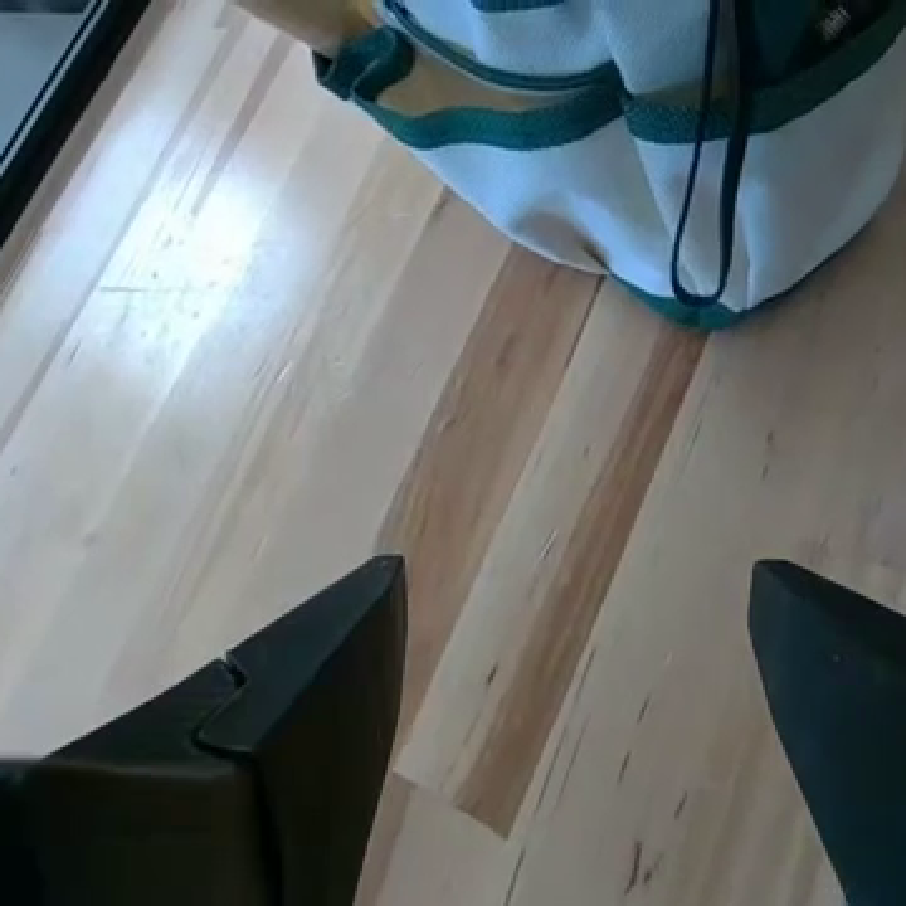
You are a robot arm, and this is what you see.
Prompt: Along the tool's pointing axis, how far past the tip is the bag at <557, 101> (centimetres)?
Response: 11.6 cm

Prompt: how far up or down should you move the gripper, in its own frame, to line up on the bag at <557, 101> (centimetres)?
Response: 7.0 cm up

